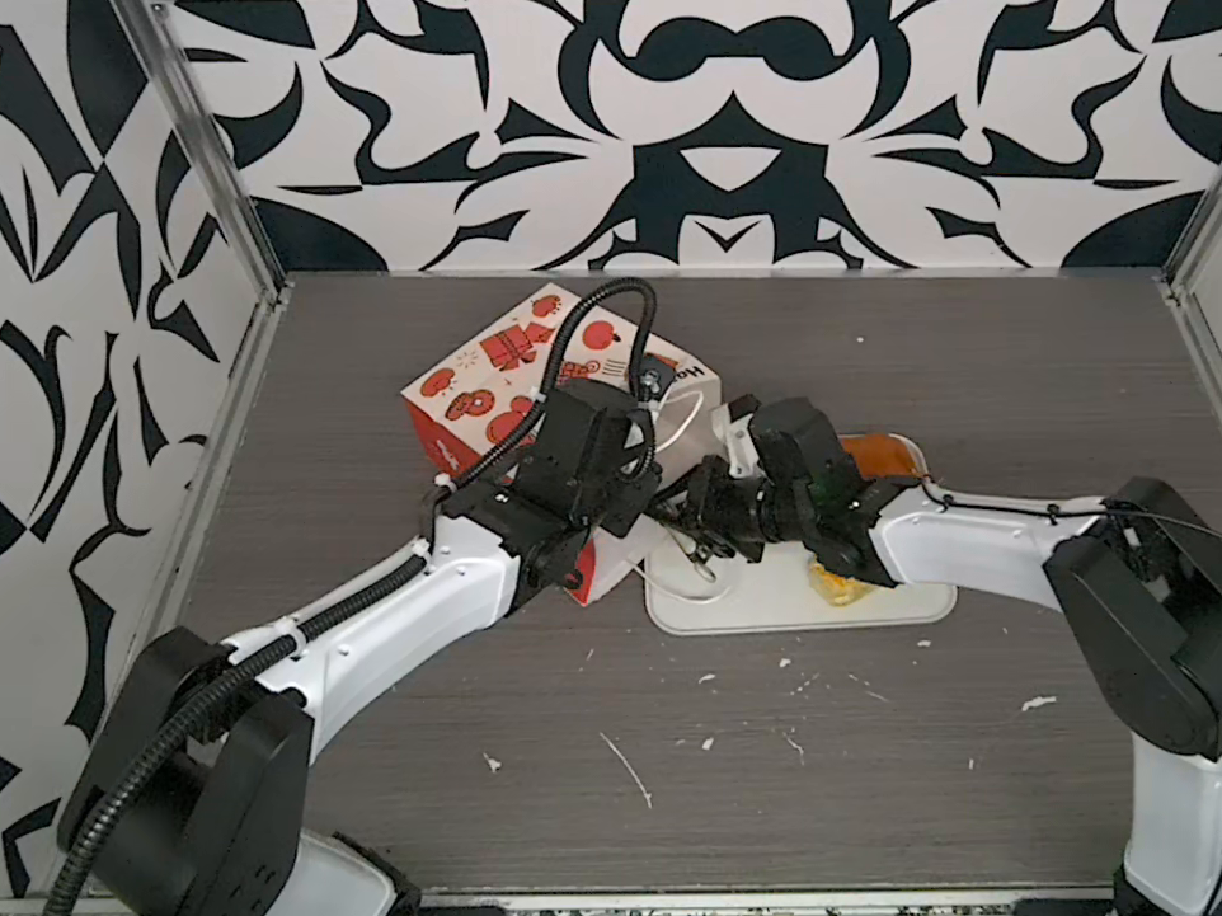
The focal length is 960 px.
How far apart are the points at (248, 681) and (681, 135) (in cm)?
81.3
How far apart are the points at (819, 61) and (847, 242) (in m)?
0.269
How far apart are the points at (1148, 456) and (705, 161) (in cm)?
60.1
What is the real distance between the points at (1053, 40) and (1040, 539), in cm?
67.9
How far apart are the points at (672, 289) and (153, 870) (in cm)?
93.8
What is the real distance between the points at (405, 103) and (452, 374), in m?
0.329
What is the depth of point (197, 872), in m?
0.423
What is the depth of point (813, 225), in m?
1.227
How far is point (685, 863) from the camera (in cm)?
79.9
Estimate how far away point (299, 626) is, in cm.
47.6
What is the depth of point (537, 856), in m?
0.804
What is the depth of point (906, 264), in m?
1.277
